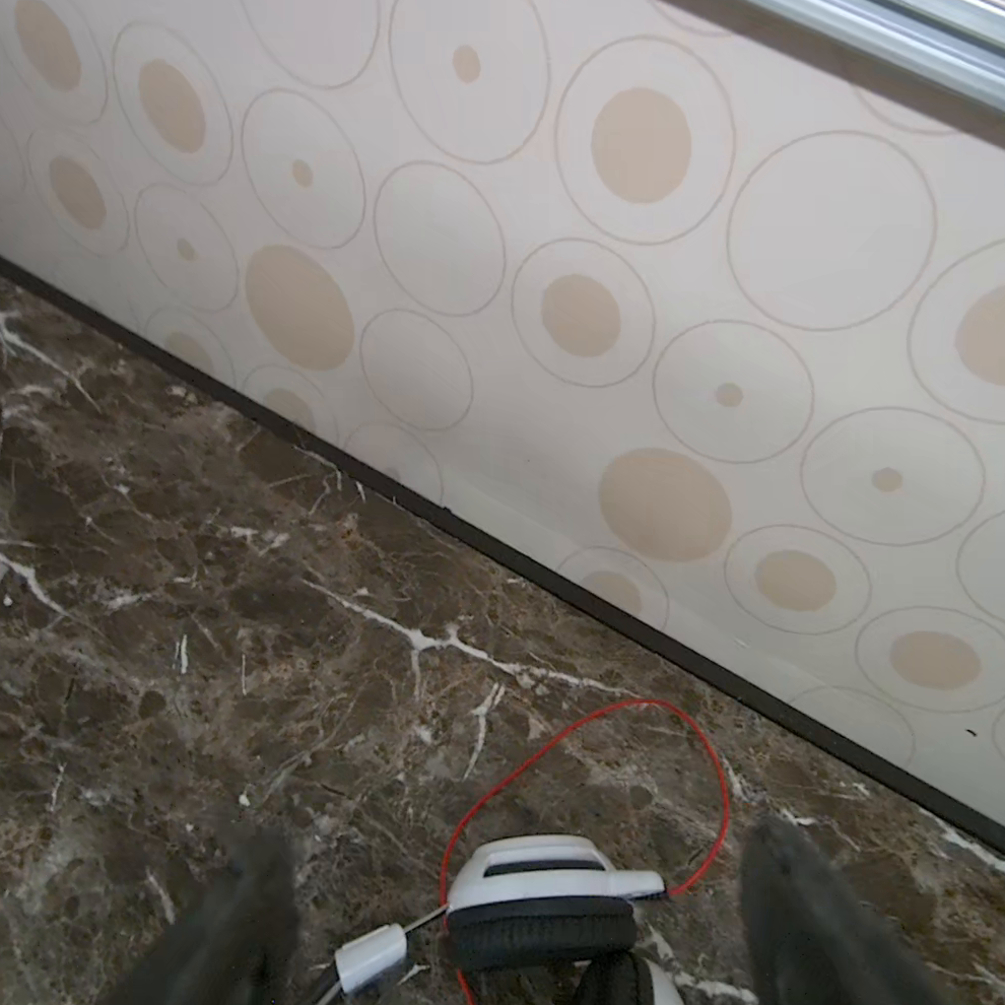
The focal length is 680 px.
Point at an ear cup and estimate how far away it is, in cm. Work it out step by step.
Location: (513, 941)
Endpoints: (447, 942), (635, 933)
Size in pixels = √((635 - 447)² + (942 - 933)²) = 188 px
Real size ≈ 9.5 cm
Depth = focal length · real size / size in pixels = 680 · 9.5 / 188 = 34.4 cm
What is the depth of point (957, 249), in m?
0.348
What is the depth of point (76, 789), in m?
0.397
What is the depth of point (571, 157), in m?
0.405
